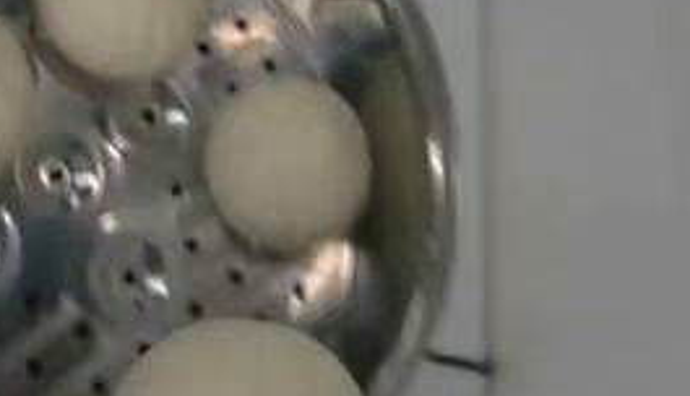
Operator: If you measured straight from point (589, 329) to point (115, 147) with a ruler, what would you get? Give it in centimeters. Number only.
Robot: 32.7
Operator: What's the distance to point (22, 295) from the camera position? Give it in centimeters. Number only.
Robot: 32.7
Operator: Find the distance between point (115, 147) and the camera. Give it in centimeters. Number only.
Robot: 36.5
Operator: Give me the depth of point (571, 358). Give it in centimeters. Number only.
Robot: 55.8
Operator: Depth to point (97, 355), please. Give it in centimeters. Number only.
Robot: 33.5
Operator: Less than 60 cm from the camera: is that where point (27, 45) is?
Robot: Yes.
